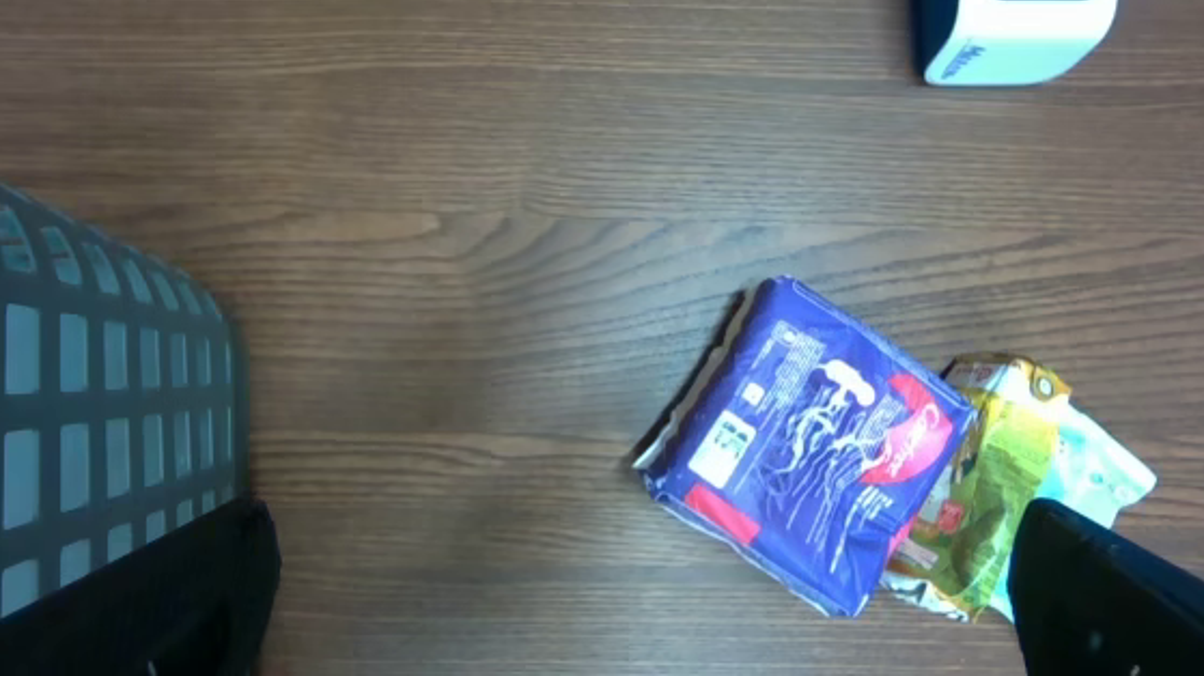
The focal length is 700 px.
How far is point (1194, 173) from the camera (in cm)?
43.6
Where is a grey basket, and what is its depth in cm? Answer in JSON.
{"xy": [91, 349], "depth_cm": 23.2}
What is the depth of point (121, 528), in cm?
24.0
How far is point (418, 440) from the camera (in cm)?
38.7
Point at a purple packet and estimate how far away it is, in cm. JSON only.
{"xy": [793, 459], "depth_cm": 34.0}
